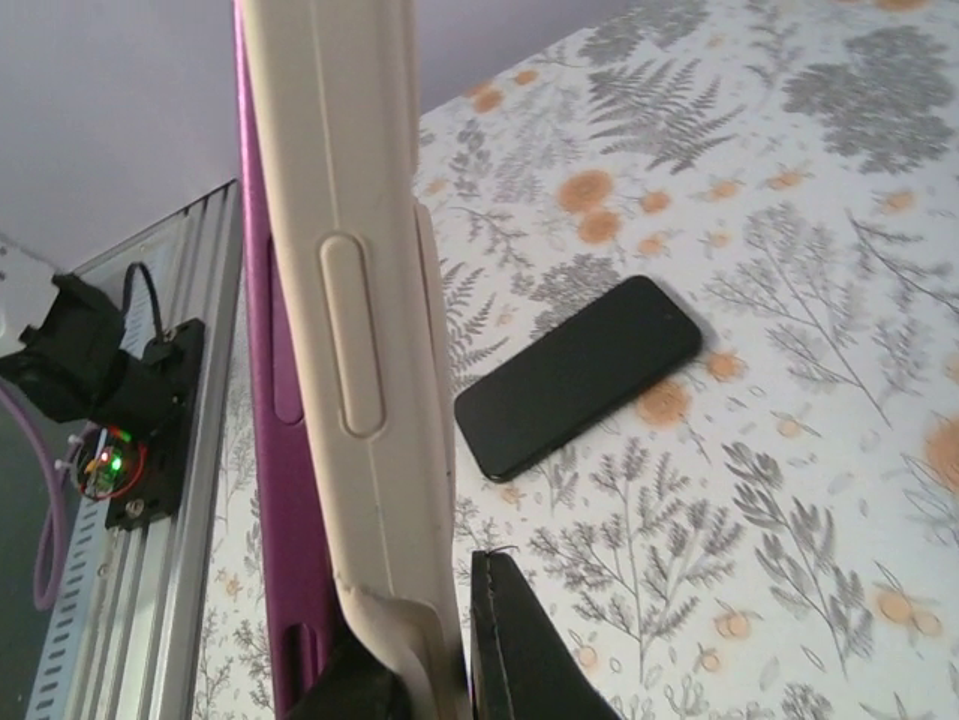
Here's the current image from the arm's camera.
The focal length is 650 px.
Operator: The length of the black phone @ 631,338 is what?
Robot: 147 millimeters
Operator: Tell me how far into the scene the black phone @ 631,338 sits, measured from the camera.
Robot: 376 millimeters
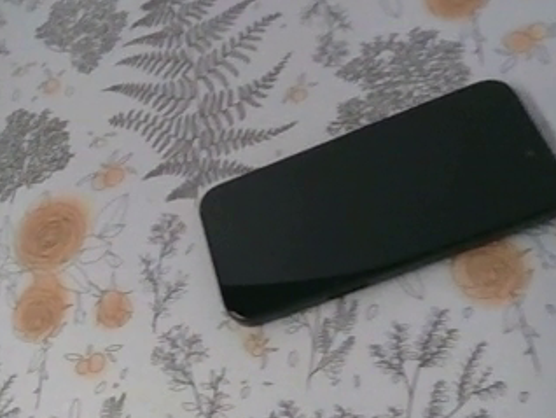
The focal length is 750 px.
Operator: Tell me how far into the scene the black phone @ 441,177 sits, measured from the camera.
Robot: 314 millimeters
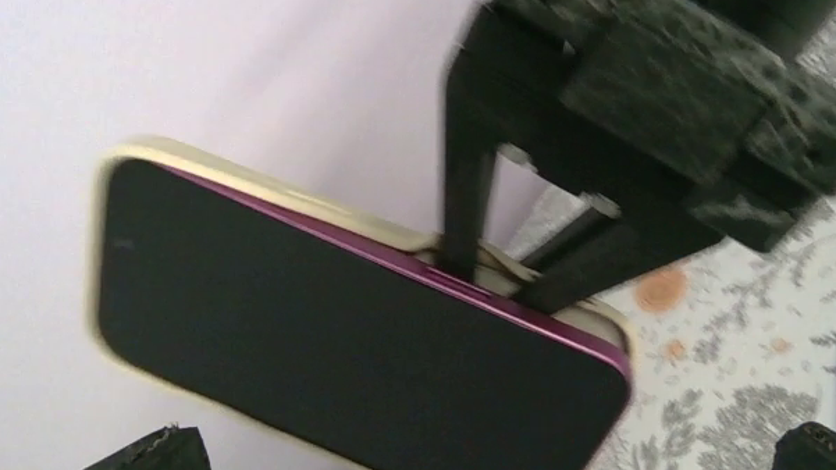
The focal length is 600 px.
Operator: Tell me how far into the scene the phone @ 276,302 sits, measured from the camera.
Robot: 157 millimeters
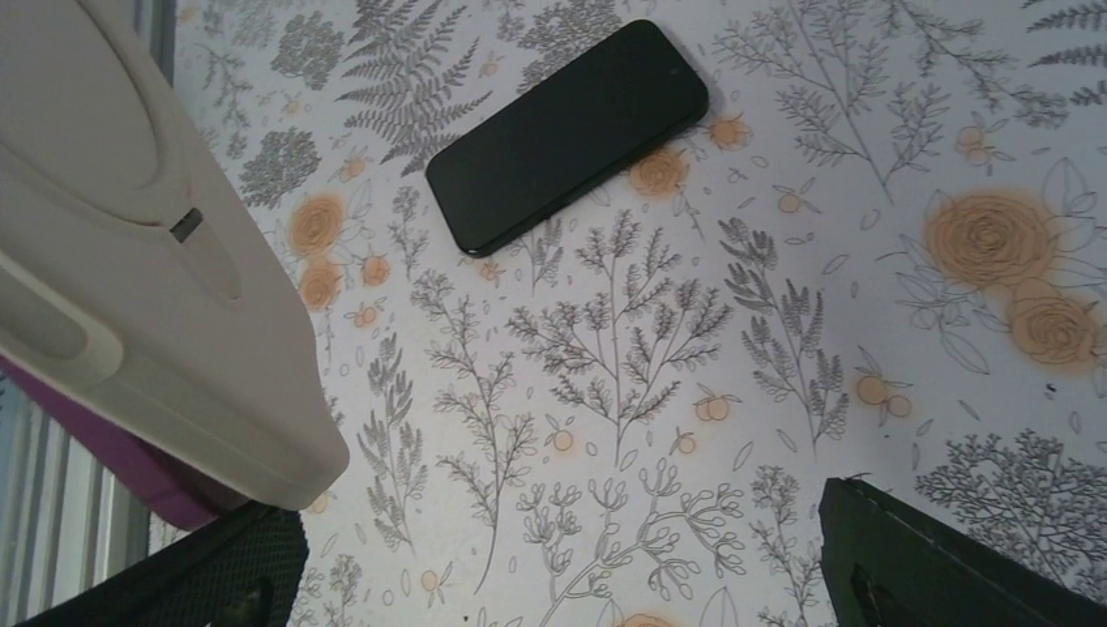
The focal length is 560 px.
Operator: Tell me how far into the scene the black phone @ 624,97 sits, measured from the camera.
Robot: 285 millimeters
